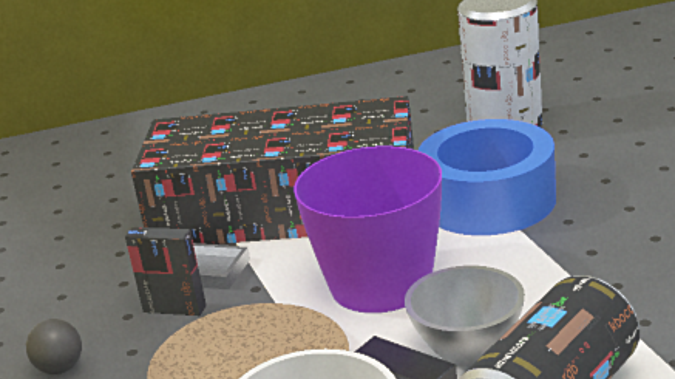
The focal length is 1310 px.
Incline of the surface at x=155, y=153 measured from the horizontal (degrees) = 0
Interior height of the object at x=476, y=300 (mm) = 39
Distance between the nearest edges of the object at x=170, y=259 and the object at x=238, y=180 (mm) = 81
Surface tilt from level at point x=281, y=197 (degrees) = 90
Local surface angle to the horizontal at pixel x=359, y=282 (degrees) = 78
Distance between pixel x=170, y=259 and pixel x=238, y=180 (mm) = 109
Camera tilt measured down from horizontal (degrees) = 28
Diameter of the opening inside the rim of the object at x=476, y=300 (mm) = 72
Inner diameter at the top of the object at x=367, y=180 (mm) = 103
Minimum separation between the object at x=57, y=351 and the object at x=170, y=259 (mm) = 63
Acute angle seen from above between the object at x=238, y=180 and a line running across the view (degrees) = 4
